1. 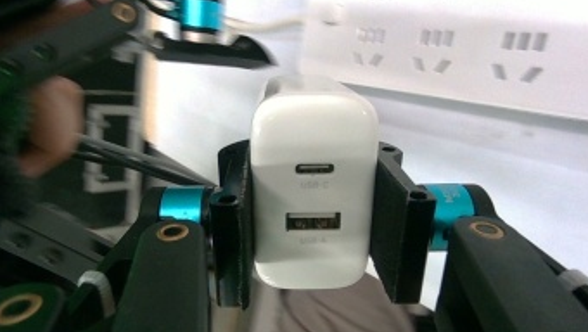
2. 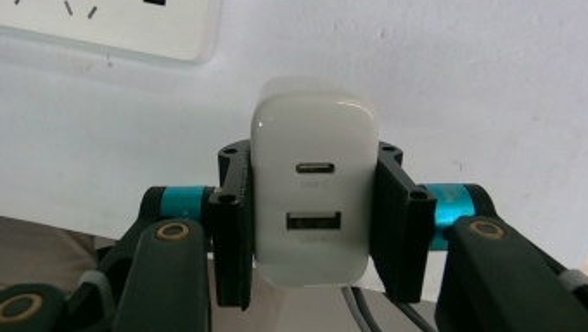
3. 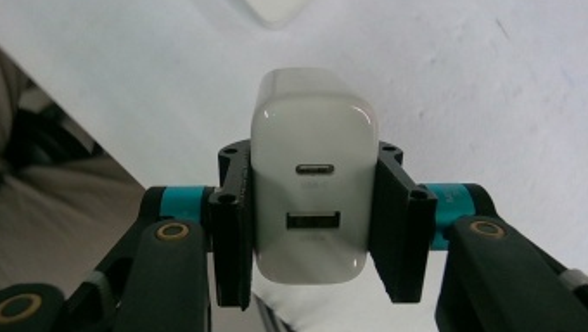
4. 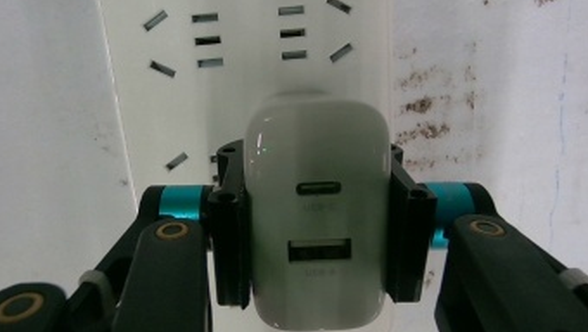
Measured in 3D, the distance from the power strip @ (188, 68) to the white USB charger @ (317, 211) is 5.9 cm.
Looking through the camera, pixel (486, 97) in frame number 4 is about 15.5 cm away.
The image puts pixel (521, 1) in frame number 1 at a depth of 17.8 cm.
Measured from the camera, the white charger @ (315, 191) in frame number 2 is 9.9 cm away.
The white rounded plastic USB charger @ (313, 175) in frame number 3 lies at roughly 9.8 cm from the camera.
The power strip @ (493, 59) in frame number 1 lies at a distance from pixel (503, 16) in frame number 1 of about 2.0 cm.
